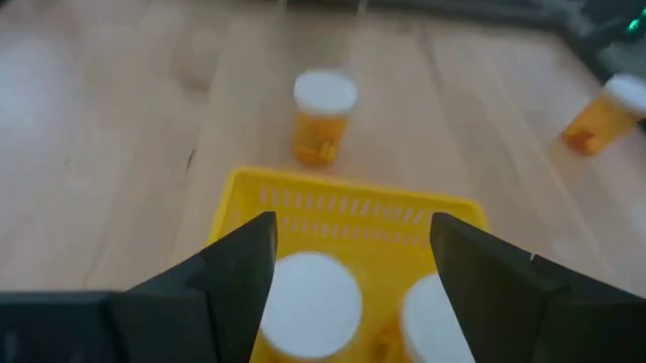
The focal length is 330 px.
Question: Poking the orange pill bottle at pixel 609,117 so it drifts toward the white cap at pixel 310,321: right or left side, as the camera sees it?
Answer: right

Question: Suppose the image is a map with north at the top. Is the orange pill bottle at pixel 609,117 north of the white cap at pixel 310,321?
Answer: yes

Question: Suppose a robot labels objects in order along a horizontal pass, and the white cap at pixel 310,321 gets an earlier label than the orange pill bottle at pixel 609,117. Did it start at the right or left?
Answer: left

Question: Would a student be correct in claiming the camera is closer to the white cap at pixel 310,321 than to the orange pill bottle at pixel 609,117?
Answer: yes

